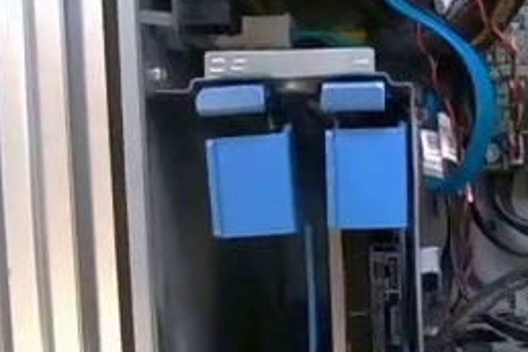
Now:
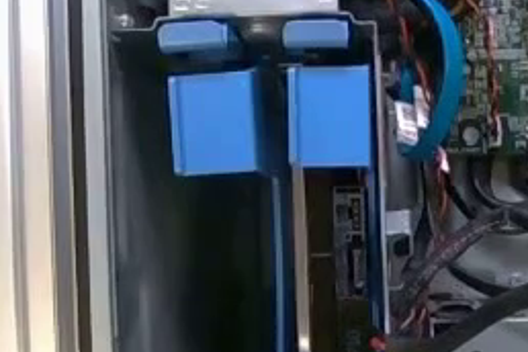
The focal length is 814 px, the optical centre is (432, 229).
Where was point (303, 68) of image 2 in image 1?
[340, 131]
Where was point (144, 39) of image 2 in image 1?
[179, 99]
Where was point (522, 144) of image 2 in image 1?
out of view
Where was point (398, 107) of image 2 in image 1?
[423, 137]
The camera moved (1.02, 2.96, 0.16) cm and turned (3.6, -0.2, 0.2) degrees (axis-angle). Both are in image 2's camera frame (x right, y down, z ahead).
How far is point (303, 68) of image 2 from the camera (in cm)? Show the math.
Match in image 1: (340, 131)
Lens distortion: small
Corrected for the turn = (340, 131) rotated by (-3.6, 0.2, -0.2) degrees = (343, 183)
Parallax in y = 183 - 68 = 115 px
Pixels from centre = 183 - 229 = -46 px
Depth = (focal length * move down - pixels from centre * move ahead) / parallax = (814 * 2.96 - (-46) * 0.16) / 115 = (2409.44 - (-7.36)) / 115 = 2416.8 / 115 = 21.0 cm
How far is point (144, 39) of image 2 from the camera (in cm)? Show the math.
Match in image 1: (179, 99)
Lens distortion: small
Corrected for the turn = (179, 99) rotated by (-3.6, 0.2, -0.2) degrees = (184, 152)
Parallax in y = 152 - 39 = 113 px
Pixels from centre = 152 - 229 = -77 px
Depth = (focal length * move down - pixels from centre * move ahead) / parallax = (814 * 2.96 - (-77) * 0.16) / 113 = (2409.44 - (-12.32)) / 113 = 2421.76 / 113 = 21.4 cm
